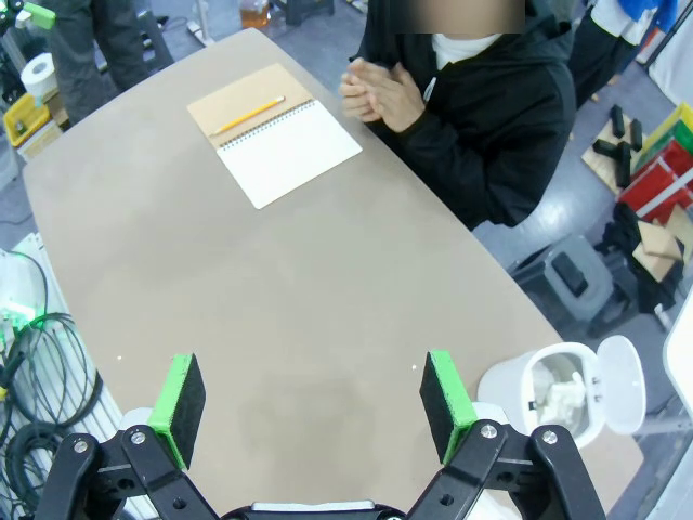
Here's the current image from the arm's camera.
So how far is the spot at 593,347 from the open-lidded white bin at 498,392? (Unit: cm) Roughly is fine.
Straight line: 139 centimeters.
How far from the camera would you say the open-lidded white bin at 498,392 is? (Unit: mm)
Maybe 459 millimeters.
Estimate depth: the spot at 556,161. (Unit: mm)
I'd say 535 millimeters.
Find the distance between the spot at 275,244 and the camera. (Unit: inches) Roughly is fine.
The camera is 23 inches from the spot at 275,244.
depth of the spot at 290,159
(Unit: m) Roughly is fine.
Its depth is about 0.63 meters.
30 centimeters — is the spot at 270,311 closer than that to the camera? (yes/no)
No
